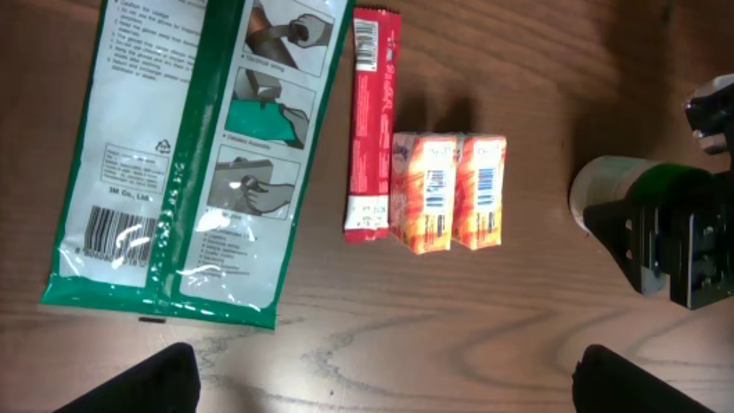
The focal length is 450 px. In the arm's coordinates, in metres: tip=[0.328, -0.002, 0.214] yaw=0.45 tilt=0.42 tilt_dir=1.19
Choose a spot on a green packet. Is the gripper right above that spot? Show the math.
Green packet: at (215, 69)
Going straight down, the gripper lands at: (279, 207)
Error right in the picture: about -0.036 m
Error up in the picture: about 0.083 m
Picture right, in the arm's axes = (cos(yaw), sin(yaw)) = (cos(0.45), sin(0.45)) = (0.900, 0.435)
Picture up, in the arm's axes = (-sin(yaw), cos(yaw)) = (-0.435, 0.900)
Move = error right * picture right + error up * picture up = -0.036 * (0.900, 0.435) + 0.083 * (-0.435, 0.900) = (-0.069, 0.059) m
New position = tip + move = (0.328, -0.002) + (-0.069, 0.059) = (0.259, 0.057) m
Distance to move = sqrt((-0.069)^2 + 0.059^2) = 0.091 m
Lined up (within 0.02 m)? 0.091 >= 0.02, so no
